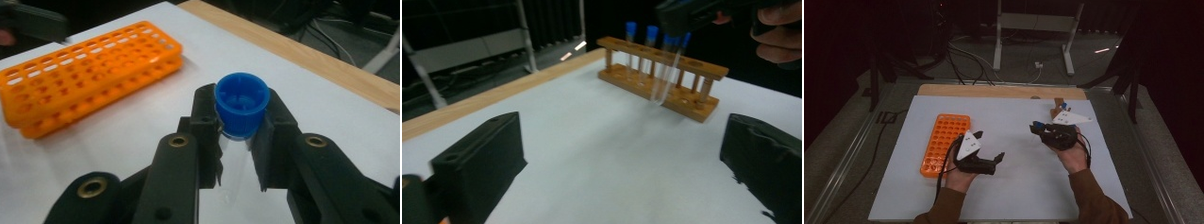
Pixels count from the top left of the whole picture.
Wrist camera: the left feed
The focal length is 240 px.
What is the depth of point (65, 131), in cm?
31.6
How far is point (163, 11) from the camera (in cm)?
57.7
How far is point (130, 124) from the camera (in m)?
0.322
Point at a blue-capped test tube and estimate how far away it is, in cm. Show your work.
Position in the image: (241, 104)
Edge pixels: (242, 73), (242, 139)
Size in pixels = 139 - 73 = 66 px
Physical size: about 2.5 cm
Distance = focal length * physical size / size in pixels = 240 * 2.5 / 66 = 9.1 cm
